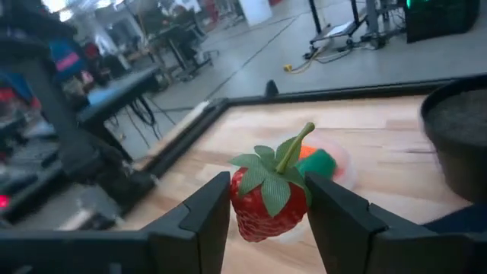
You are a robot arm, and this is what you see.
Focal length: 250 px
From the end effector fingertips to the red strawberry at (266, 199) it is 0.8 inches.
